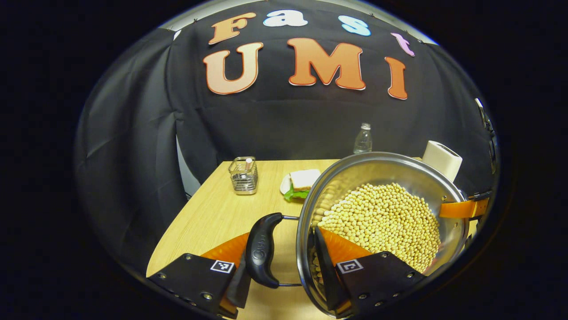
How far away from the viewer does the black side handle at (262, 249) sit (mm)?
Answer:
84
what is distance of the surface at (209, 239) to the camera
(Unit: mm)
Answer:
196
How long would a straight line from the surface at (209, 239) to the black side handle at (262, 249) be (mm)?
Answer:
186
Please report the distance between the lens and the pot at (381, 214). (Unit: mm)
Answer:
146
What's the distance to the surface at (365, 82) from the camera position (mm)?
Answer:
364
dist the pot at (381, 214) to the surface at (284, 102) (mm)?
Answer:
447
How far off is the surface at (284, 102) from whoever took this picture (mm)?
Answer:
444
